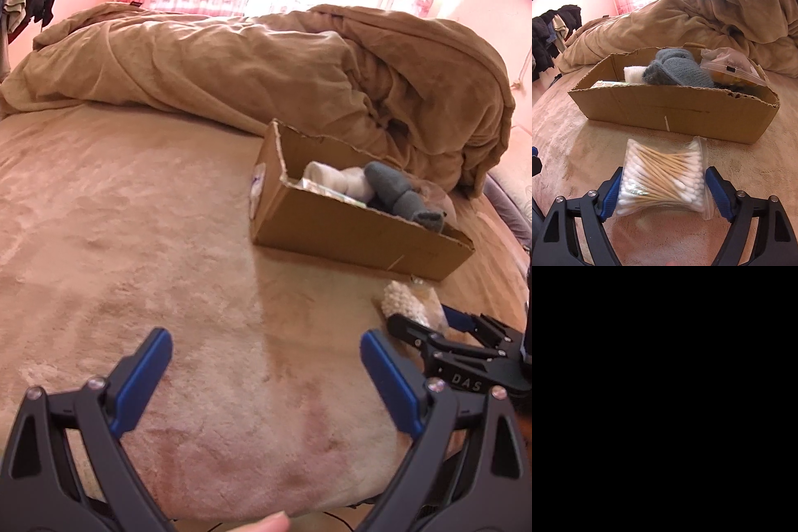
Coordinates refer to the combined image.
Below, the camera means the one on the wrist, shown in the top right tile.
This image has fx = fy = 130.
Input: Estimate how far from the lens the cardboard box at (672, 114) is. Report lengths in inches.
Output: 4.8 inches
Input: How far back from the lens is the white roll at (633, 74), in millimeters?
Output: 176 millimeters
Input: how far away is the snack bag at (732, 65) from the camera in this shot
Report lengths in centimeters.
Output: 10.7 centimeters
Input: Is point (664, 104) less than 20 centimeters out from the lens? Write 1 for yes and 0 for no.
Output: 1
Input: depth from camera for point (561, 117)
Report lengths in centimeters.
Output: 21.8 centimeters
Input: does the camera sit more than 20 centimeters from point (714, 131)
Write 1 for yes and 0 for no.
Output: 0
